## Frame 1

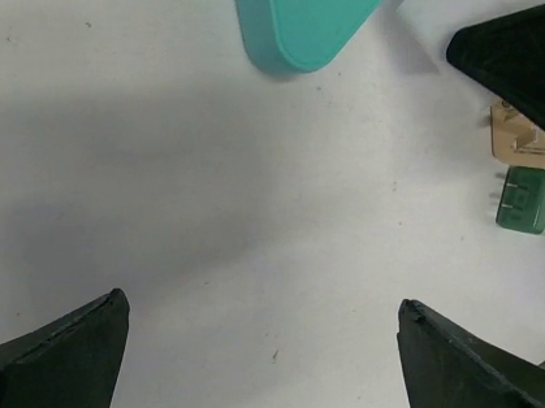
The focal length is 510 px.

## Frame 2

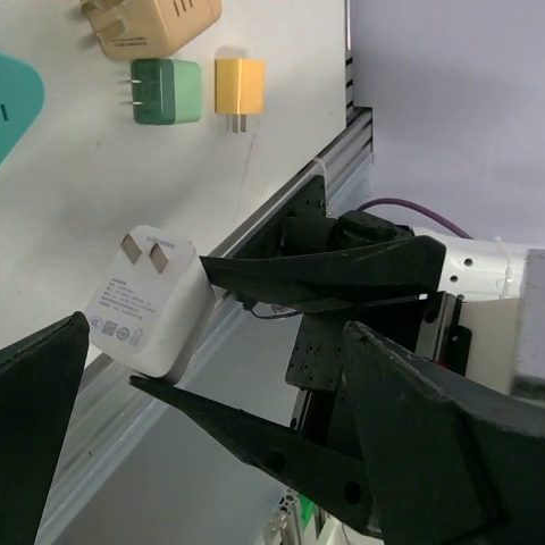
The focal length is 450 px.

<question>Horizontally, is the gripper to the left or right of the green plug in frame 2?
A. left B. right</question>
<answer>B. right</answer>
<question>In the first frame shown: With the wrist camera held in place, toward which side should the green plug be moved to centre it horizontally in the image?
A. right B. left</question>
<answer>B. left</answer>
